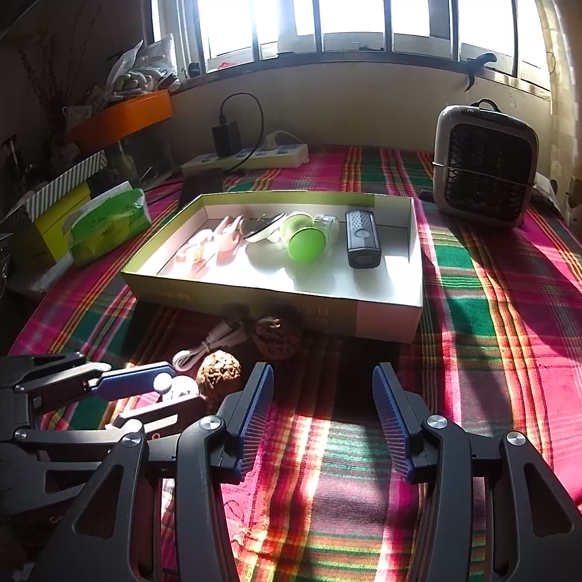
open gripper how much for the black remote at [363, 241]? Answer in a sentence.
The black remote at [363, 241] is approximately 2.5 cm in width.
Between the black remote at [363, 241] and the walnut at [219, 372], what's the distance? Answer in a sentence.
From the black remote at [363, 241] to the walnut at [219, 372] it is 14.6 cm.
